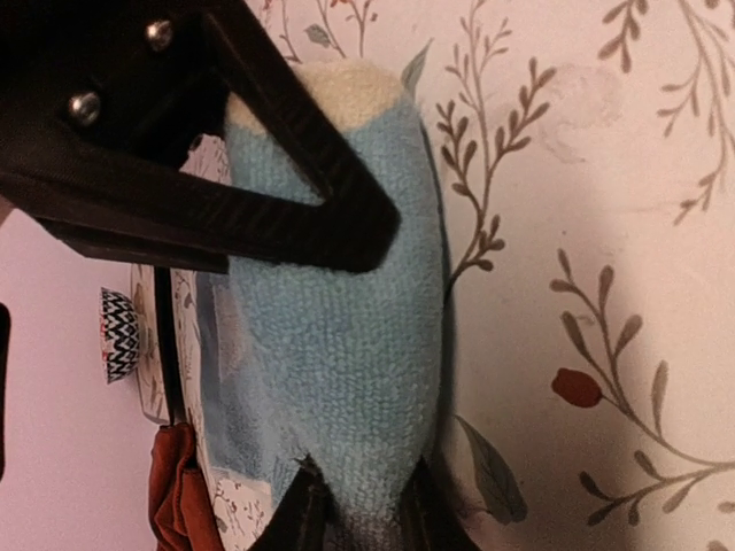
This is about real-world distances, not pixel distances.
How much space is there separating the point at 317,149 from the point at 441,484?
91mm

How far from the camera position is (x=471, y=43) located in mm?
89

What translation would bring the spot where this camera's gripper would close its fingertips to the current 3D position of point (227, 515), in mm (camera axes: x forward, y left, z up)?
(151, 104, -135)

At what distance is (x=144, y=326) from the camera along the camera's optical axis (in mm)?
411

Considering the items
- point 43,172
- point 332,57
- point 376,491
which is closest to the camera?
point 43,172

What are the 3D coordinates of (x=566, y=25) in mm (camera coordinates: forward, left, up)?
(68, -46, 55)

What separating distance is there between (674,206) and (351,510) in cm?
8.5

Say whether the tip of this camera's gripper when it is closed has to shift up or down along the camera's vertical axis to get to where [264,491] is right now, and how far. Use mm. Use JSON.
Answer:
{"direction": "down", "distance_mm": 70}

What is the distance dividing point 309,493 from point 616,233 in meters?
0.079

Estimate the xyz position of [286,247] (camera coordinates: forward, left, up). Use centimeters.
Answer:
(6.9, 1.4, 0.4)

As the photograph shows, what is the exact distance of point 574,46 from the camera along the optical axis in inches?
2.67

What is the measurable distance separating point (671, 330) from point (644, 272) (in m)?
0.012

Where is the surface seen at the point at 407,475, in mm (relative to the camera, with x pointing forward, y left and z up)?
(73, -9, -43)

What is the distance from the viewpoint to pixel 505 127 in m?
0.083

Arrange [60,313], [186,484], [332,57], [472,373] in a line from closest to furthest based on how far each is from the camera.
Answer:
[472,373], [332,57], [186,484], [60,313]

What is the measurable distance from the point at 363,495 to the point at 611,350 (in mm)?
57

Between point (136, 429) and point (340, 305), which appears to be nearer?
point (340, 305)

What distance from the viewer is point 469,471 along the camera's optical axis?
9.0cm

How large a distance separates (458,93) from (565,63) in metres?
0.030

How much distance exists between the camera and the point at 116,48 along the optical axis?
0.183 ft

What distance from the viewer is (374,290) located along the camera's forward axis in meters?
0.076

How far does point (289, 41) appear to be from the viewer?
0.548 feet

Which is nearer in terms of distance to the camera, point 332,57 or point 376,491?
point 376,491

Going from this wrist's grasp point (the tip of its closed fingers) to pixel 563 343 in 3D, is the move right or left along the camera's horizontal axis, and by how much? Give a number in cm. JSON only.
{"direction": "right", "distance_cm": 4.1}

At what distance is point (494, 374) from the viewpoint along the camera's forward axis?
0.086 metres

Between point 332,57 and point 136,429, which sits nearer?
point 332,57

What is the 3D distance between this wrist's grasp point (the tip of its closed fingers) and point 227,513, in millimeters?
226
